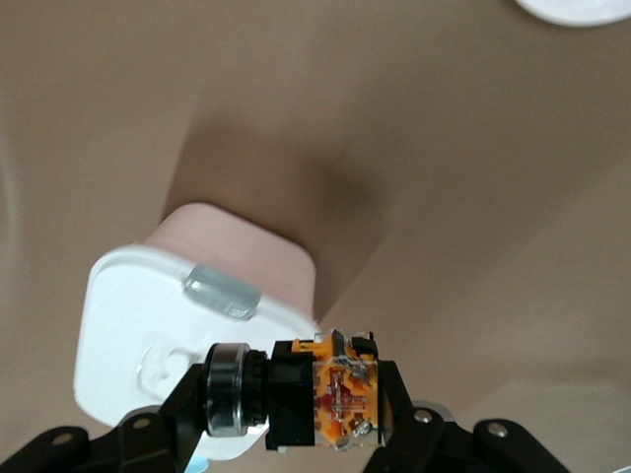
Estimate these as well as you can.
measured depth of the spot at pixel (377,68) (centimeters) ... 35.9
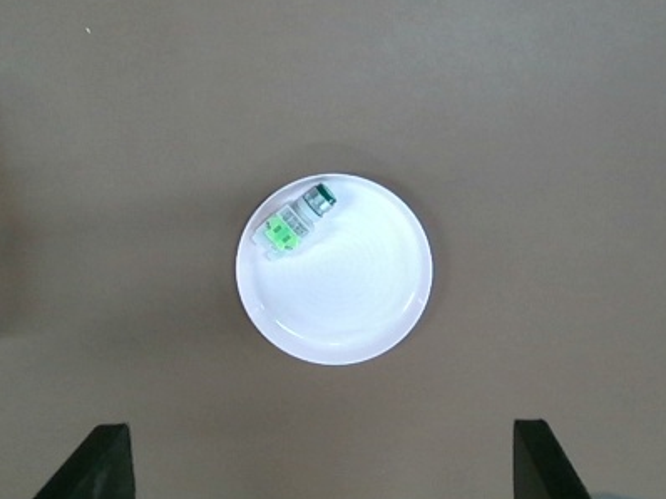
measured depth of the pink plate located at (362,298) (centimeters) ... 63.3
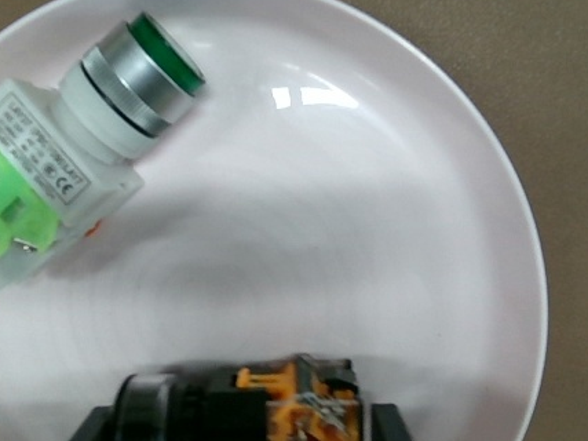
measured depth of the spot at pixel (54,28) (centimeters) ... 13.5
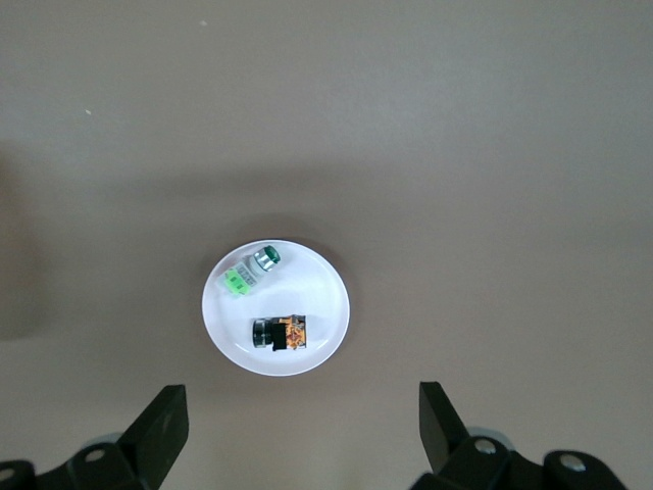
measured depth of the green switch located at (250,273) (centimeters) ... 47.0
